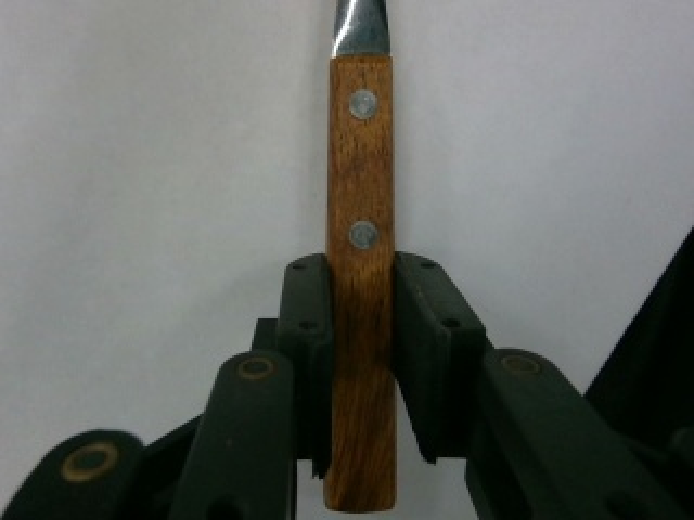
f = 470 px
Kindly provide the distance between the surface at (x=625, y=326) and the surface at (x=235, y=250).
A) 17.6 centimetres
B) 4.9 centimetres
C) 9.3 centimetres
C) 9.3 centimetres
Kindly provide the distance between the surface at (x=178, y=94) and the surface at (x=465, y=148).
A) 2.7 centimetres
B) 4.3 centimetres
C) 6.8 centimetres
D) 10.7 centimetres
C) 6.8 centimetres
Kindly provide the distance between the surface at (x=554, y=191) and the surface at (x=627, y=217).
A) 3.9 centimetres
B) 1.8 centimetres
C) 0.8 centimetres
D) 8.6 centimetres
B) 1.8 centimetres
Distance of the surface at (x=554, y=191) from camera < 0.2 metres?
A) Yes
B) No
A) Yes
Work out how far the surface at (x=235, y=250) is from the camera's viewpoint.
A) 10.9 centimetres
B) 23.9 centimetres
A) 10.9 centimetres
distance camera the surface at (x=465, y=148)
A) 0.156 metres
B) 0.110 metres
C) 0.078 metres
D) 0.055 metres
B) 0.110 metres
